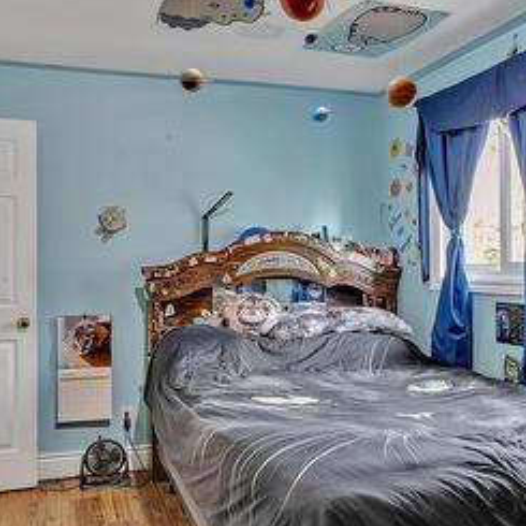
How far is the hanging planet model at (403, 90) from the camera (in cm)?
239.1
